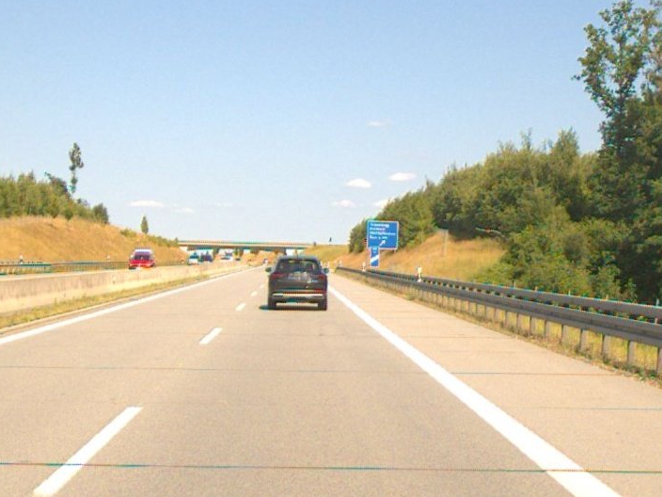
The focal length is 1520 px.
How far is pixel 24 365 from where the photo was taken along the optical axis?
21164 mm

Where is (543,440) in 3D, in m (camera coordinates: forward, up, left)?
(13.22, -1.59, -1.85)

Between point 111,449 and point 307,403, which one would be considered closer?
point 111,449

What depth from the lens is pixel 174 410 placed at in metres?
15.2

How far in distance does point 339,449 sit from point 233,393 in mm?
5121

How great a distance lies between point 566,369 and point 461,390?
4145mm

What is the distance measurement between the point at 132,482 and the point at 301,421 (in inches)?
163

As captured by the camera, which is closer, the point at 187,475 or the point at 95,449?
the point at 187,475

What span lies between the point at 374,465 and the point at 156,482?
71.3 inches

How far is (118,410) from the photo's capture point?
15241mm

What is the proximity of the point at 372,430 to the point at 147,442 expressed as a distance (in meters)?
2.17

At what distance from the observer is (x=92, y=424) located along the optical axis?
13896 millimetres

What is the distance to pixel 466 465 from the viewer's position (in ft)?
37.7

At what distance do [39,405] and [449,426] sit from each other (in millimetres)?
4446

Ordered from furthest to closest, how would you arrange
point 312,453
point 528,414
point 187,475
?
point 528,414, point 312,453, point 187,475

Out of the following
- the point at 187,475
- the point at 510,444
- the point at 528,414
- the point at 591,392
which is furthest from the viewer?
the point at 591,392

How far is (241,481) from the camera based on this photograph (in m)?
10.5

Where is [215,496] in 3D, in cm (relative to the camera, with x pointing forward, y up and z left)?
(987, -154, 75)

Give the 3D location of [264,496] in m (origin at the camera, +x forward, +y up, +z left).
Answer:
(9.97, -1.55, 0.44)

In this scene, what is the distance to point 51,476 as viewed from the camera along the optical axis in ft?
34.8

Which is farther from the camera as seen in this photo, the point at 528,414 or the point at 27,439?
the point at 528,414

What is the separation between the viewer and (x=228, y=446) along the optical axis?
40.4 feet

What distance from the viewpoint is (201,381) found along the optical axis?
18.7 m
